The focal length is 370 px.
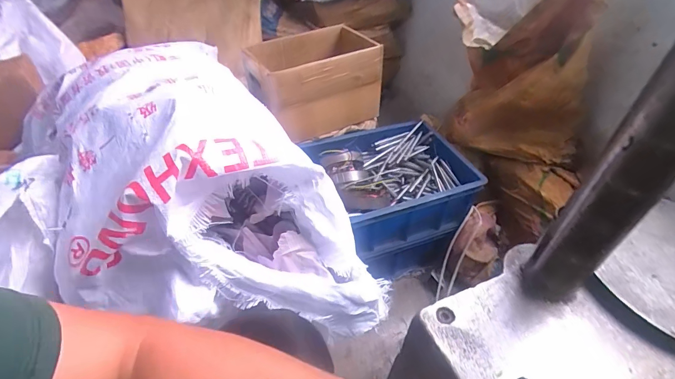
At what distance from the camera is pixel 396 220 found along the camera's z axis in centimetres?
84.2

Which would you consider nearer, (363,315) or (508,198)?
(363,315)

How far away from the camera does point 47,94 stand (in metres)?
0.800

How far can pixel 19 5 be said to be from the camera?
1.118 meters

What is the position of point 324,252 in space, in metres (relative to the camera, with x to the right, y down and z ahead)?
(-0.024, 0.118, 0.689)

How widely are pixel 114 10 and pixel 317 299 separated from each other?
1.467 metres

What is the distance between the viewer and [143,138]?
59.3 centimetres

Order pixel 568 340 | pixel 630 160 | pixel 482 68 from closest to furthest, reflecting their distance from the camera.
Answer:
pixel 630 160 → pixel 568 340 → pixel 482 68

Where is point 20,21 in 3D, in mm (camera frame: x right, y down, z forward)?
(-970, -514, 1131)

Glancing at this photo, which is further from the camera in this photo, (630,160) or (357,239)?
(357,239)

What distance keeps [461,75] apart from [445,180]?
2.300 ft

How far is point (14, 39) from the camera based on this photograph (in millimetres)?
1163

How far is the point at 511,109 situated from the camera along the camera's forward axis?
963mm

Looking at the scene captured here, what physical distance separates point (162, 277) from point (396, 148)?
692 millimetres

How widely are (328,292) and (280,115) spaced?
460mm

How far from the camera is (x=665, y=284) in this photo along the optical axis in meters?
0.476

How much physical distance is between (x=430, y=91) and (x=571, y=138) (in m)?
0.745

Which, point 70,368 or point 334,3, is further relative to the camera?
point 334,3

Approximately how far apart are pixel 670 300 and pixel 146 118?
78.8cm

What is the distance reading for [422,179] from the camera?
3.167 feet

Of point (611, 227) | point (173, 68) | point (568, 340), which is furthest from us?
point (173, 68)

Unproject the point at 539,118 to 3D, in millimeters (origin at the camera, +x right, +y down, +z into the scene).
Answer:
(520, -184, 951)

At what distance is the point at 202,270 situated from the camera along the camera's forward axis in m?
0.584
